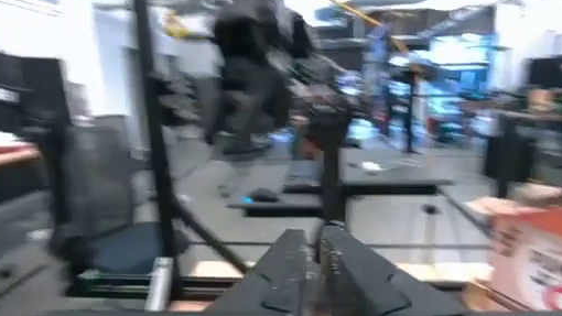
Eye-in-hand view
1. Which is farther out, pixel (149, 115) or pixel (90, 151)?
pixel (90, 151)
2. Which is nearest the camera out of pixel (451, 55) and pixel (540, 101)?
pixel (540, 101)
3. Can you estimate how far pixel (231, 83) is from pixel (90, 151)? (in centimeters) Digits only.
194
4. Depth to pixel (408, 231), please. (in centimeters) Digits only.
322
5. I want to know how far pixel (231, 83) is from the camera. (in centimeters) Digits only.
35
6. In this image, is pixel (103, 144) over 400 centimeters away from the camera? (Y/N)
N
